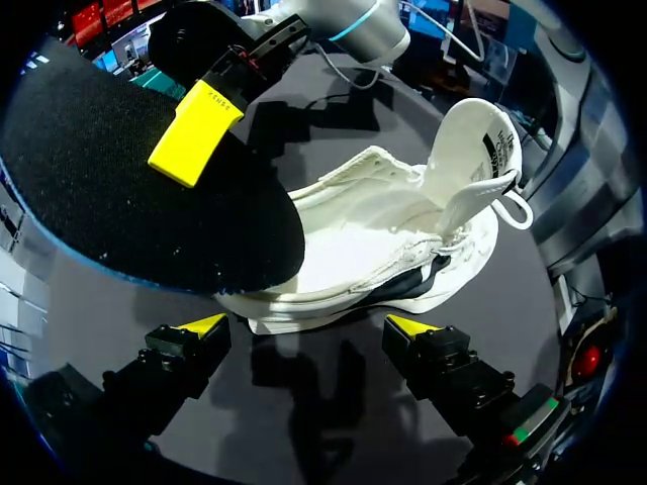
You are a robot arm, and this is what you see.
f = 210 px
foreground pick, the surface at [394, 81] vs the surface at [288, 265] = The surface at [288, 265].
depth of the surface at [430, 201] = 6 inches.
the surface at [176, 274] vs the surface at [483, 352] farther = The surface at [483, 352].
